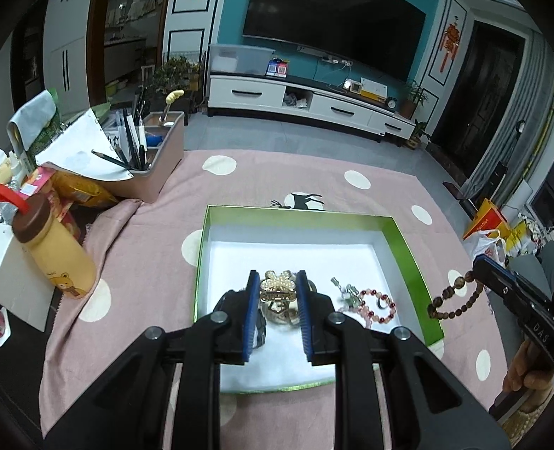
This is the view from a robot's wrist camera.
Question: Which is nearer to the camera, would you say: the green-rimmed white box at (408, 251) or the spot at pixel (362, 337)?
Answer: That would be the spot at pixel (362, 337).

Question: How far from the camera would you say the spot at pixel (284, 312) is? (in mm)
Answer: Close to 220 mm.

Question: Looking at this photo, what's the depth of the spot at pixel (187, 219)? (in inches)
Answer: Around 12.7 in.

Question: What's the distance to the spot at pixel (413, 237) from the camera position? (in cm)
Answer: That's 40.1 cm.

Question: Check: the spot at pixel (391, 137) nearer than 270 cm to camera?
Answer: Yes.

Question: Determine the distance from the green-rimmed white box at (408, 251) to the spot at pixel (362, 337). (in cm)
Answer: About 25.6 cm, straight-line.

